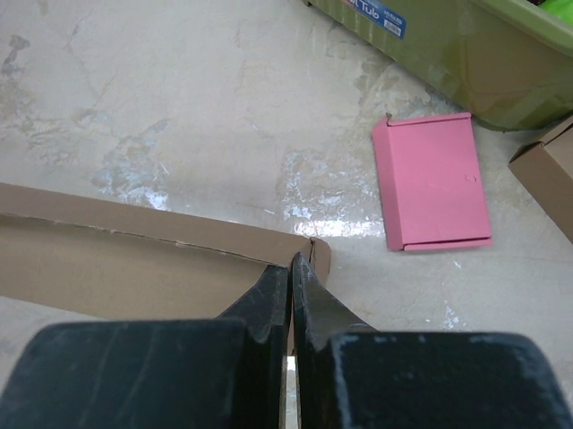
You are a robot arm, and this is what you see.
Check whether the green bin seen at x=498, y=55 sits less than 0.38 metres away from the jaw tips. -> yes
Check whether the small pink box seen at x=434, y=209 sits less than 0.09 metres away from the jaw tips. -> no
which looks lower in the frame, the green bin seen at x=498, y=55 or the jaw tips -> the jaw tips
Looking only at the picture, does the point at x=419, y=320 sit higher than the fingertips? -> no
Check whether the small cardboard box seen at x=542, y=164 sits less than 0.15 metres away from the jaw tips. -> no
